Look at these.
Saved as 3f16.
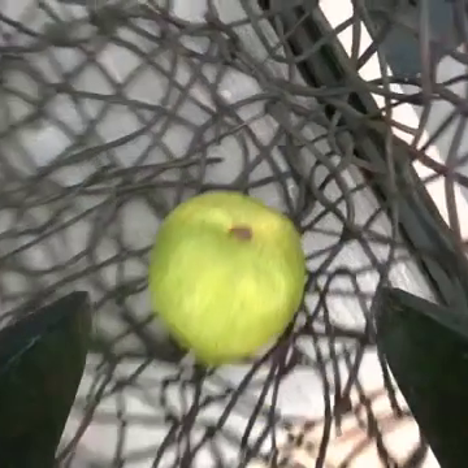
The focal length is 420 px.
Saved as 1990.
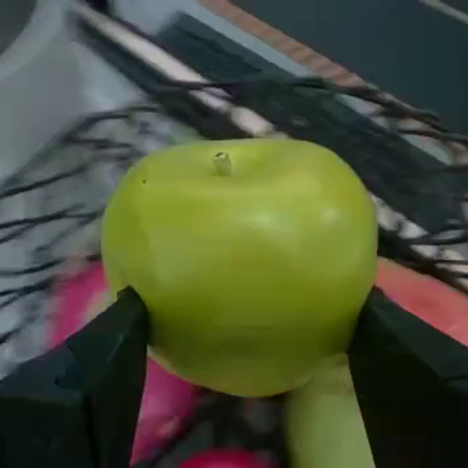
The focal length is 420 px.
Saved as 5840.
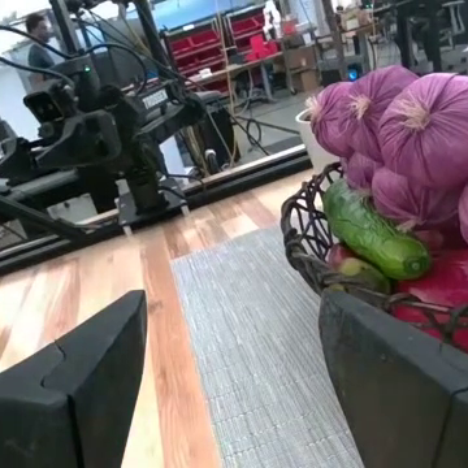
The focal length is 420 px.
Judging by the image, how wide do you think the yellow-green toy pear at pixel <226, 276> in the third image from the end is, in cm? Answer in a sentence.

For the yellow-green toy pear at pixel <226, 276> in the third image from the end, the width is 7.6 cm.

